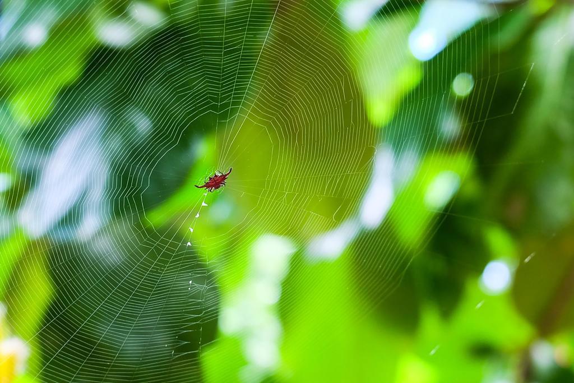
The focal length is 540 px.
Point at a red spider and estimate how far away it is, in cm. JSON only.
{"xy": [216, 181], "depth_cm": 16.0}
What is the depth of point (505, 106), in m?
0.123
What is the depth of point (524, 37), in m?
0.120
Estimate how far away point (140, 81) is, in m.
0.139
